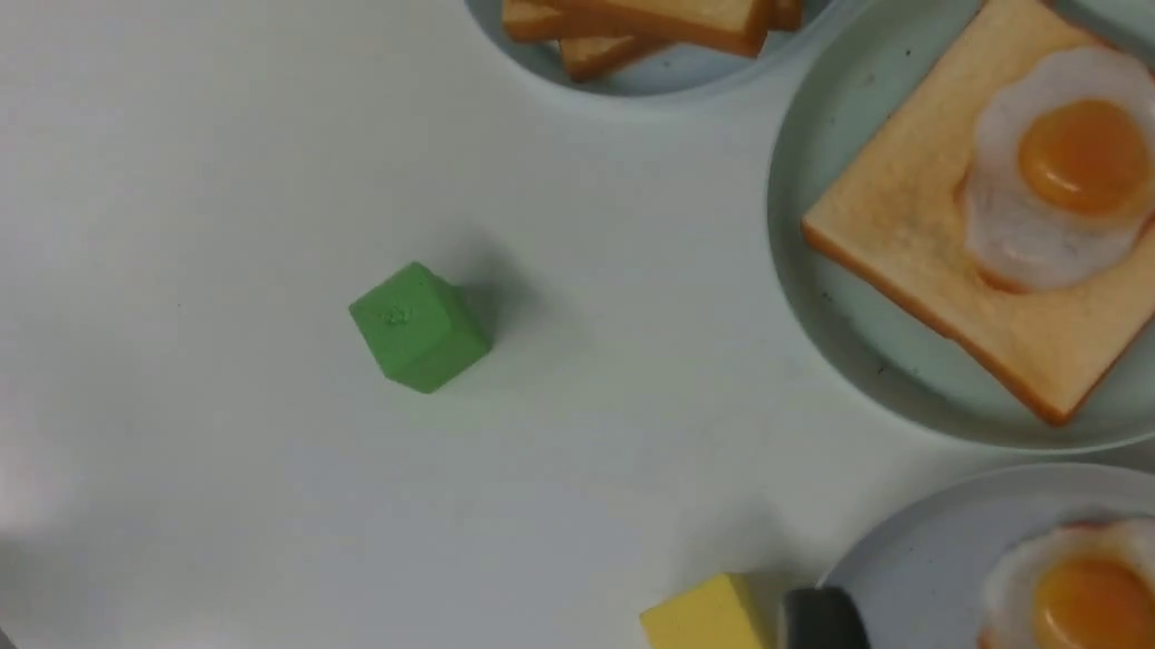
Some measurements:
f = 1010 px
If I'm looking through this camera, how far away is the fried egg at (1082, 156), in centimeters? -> 33.6
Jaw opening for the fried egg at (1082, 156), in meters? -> 0.086
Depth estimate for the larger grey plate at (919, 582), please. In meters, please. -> 0.352
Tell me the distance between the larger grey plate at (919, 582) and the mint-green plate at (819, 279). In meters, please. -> 0.117
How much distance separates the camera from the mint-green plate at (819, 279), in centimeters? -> 38.2
